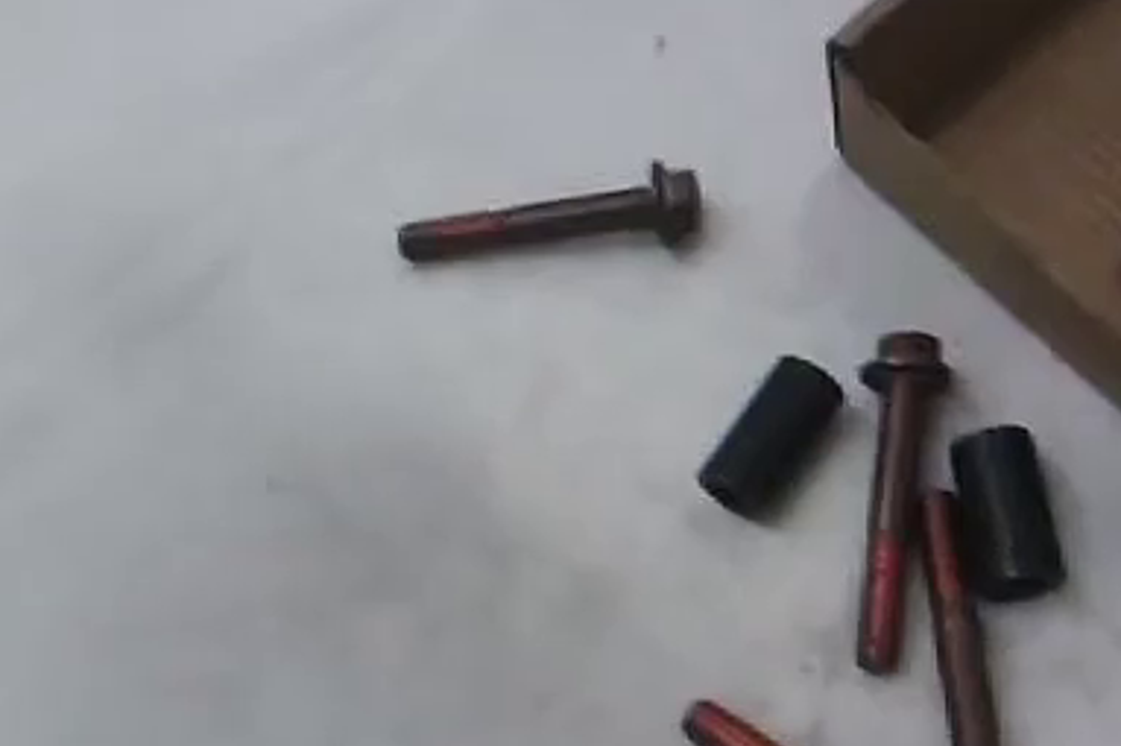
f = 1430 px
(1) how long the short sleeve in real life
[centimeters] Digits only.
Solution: 3.6
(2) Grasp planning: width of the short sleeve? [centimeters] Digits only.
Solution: 1.9
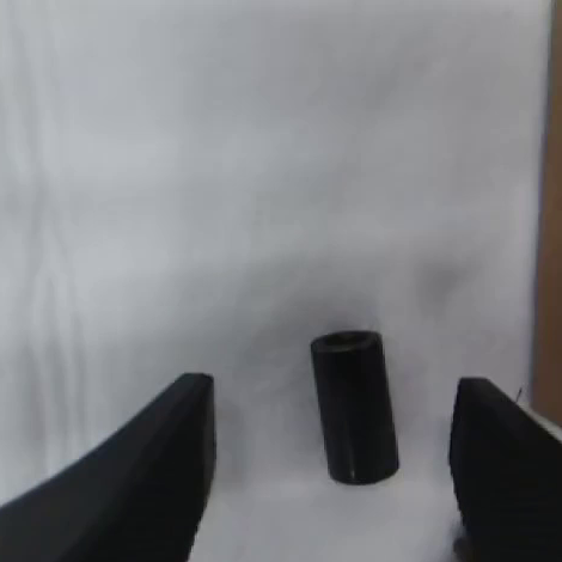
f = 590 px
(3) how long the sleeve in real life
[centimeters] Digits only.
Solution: 3.8
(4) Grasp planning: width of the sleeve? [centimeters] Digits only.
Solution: 1.9
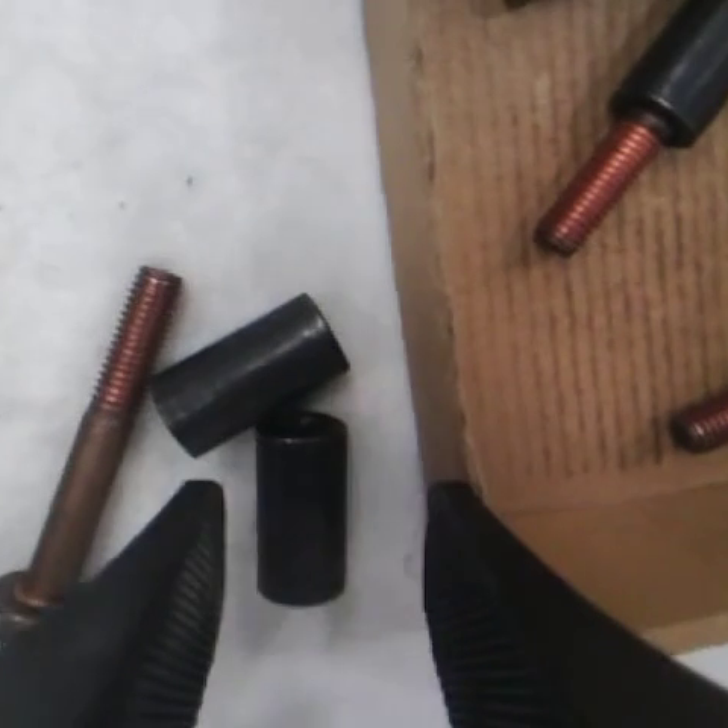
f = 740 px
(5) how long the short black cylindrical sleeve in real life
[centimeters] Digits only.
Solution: 3.8
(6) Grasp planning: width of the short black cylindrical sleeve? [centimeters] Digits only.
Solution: 1.7
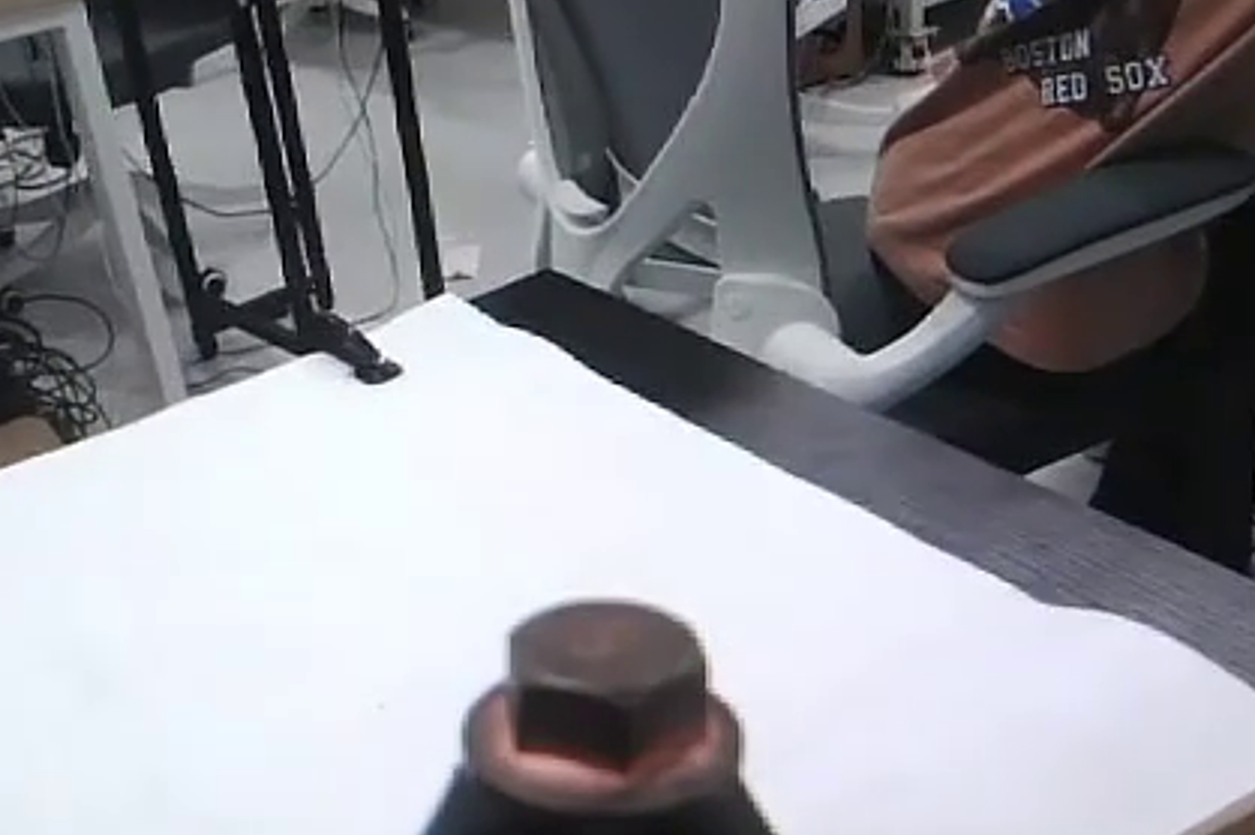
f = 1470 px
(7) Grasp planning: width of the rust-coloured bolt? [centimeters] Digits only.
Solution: 1.5
